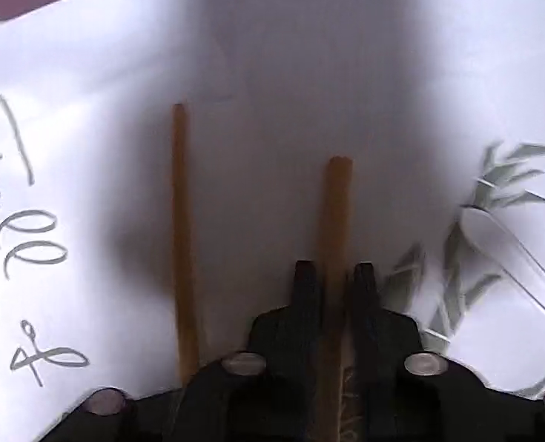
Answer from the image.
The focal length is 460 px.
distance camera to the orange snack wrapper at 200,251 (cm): Not found.
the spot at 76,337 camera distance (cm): 13.5
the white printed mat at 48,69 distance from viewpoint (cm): 14.8
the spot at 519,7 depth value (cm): 13.9
